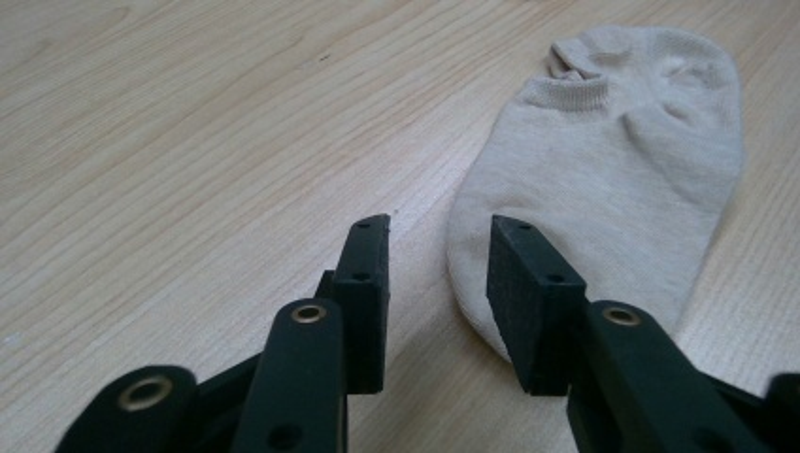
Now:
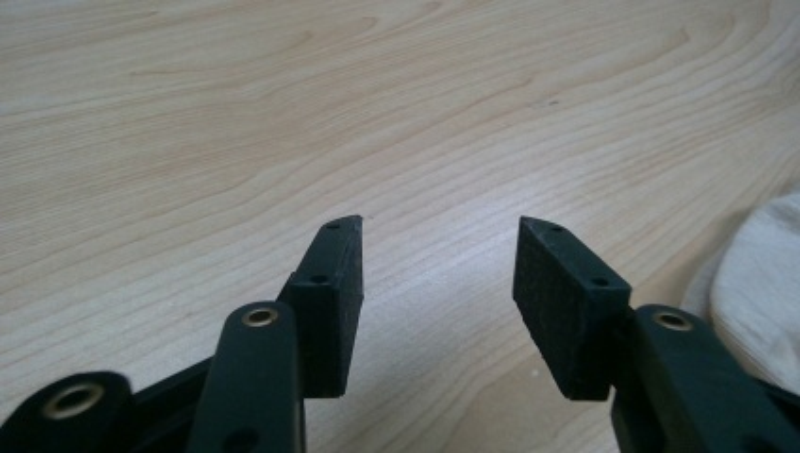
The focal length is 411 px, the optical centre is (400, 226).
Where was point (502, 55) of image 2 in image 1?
[272, 17]
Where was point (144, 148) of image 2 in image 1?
out of view
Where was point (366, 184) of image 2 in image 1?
[105, 203]
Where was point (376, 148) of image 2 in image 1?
[119, 158]
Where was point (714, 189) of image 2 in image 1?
[490, 112]
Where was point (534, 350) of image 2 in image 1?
hidden
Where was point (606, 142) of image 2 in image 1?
[379, 88]
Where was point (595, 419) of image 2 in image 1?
hidden
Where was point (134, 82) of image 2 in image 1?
out of view
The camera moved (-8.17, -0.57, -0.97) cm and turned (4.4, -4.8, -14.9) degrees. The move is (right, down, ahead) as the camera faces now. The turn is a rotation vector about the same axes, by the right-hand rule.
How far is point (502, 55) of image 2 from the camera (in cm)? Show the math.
In image 1: (272, 17)
Lens distortion: small
Corrected for the turn = (272, 17) rotated by (-4.4, 4.8, 14.9) degrees = (363, 38)
Parallax in x = 363 − 502 = -139 px
Pixels from centre = 363 − 400 = -37 px
Depth = (focal length × move right − pixels from centre × move ahead) / parallax = (411 × (-8.17) − (-37) × (-0.97)) / (-139) = (-3357.87 − 35.89) / (-139) = -3393.76 / (-139) = 24.4 cm
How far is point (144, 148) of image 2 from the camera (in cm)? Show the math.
In image 1: out of view, so can't triangulate
Estimated depth ≈ 18.1 cm
